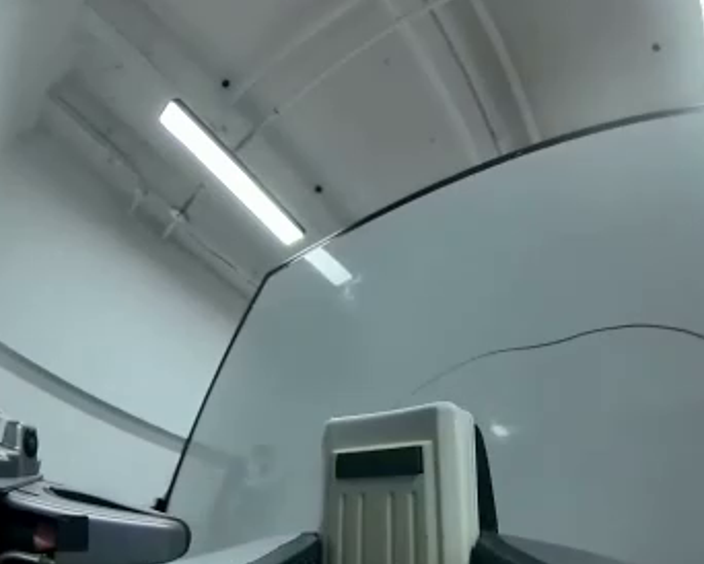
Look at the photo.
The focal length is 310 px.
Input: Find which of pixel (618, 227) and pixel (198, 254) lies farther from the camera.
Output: The farther one is pixel (198, 254).
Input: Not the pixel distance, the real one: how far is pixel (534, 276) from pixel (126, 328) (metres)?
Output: It comes to 3.4 m.
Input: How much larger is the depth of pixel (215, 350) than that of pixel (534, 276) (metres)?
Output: Depth difference is 3.0 m.
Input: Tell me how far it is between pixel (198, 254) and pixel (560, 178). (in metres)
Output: They're about 3.6 m apart.
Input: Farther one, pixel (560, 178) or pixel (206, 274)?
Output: My answer is pixel (206, 274).
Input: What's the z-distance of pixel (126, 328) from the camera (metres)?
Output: Approximately 2.7 m.
